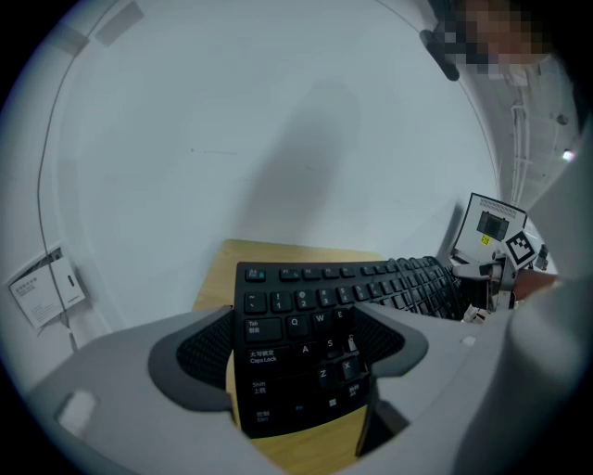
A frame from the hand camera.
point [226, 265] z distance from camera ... 281 millimetres
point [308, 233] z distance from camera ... 447 millimetres
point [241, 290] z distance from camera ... 102 millimetres
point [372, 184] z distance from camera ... 439 millimetres
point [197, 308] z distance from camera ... 171 millimetres
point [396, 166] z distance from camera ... 436 millimetres
